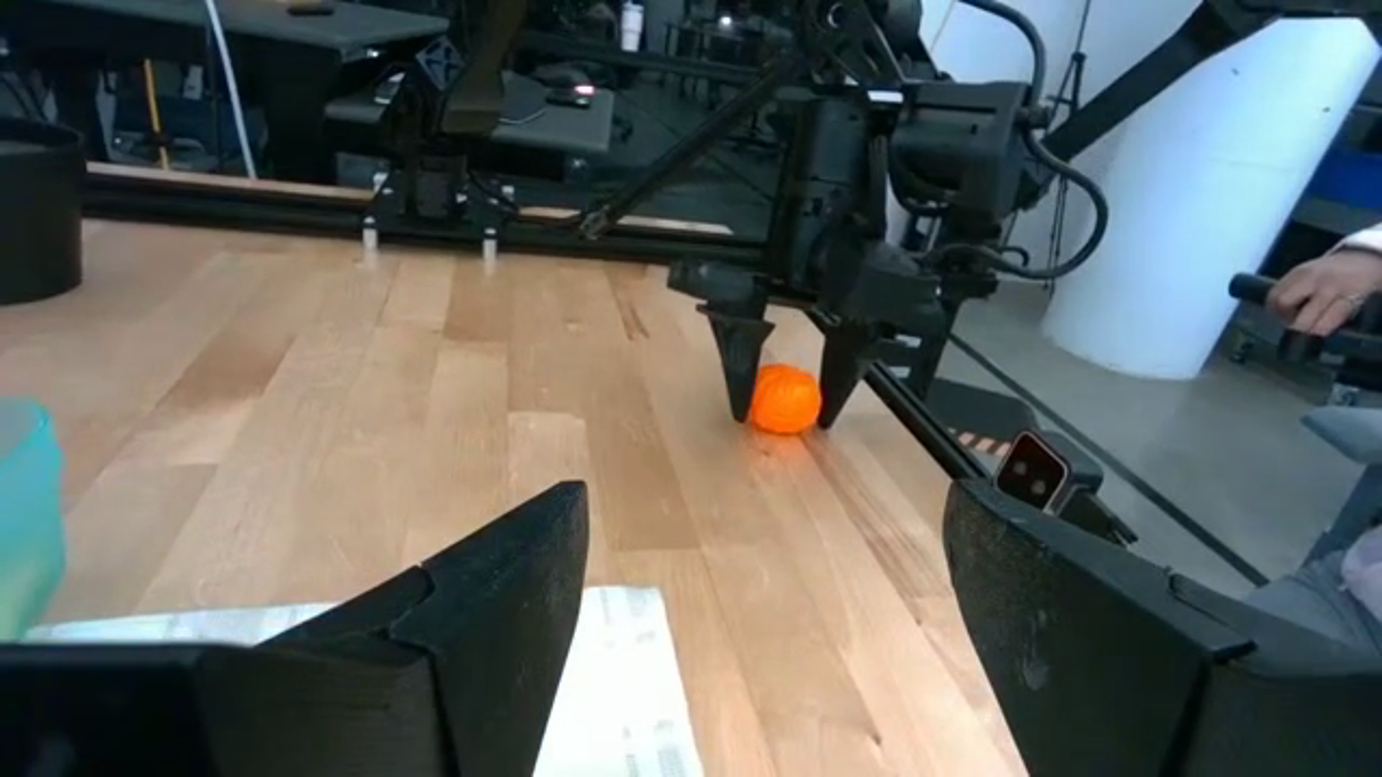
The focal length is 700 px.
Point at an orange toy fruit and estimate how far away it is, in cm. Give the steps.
Position in the image: (784, 411)
Endpoints: (779, 432), (795, 367)
Size in pixels = √((795 - 779)² + (432 - 367)²) = 67 px
Actual size ≈ 4.4 cm
Distance = focal length × actual size / size in pixels = 700 × 4.4 / 67 = 46.0 cm
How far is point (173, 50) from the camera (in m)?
0.847
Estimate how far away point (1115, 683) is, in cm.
6.5
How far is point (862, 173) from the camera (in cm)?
42.7
